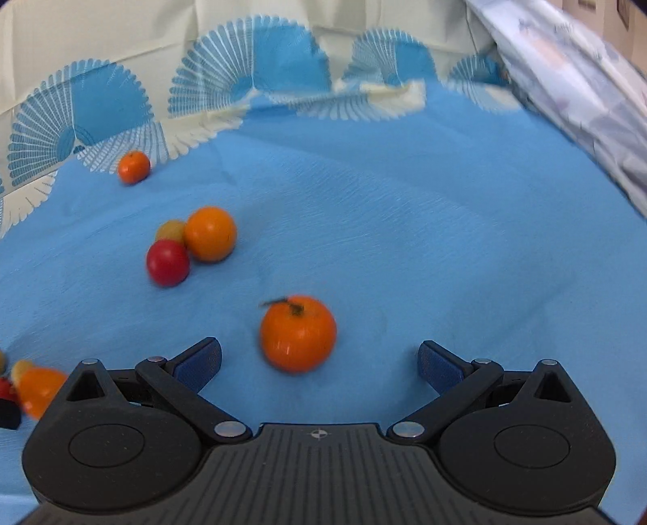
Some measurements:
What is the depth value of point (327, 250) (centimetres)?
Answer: 19.4 cm or so.
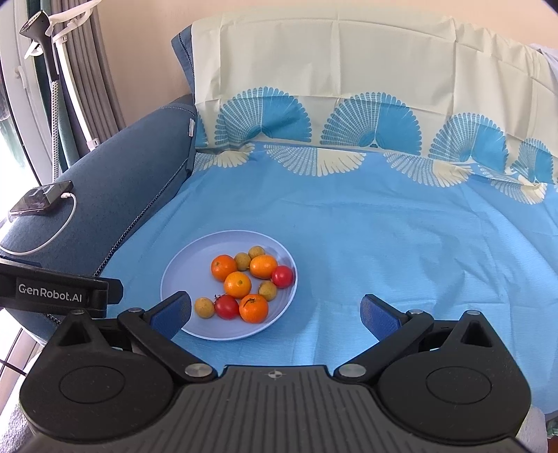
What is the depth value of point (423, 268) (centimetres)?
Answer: 36.2 cm or so.
